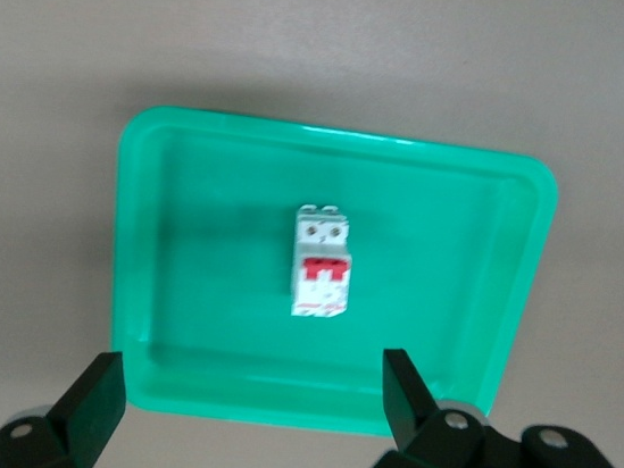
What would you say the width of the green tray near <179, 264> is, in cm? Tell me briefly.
33.5 cm wide.
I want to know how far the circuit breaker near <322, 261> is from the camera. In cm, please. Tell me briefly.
Roughly 30.2 cm from the viewpoint.
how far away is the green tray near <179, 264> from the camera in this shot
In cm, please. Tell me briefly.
About 37.6 cm.
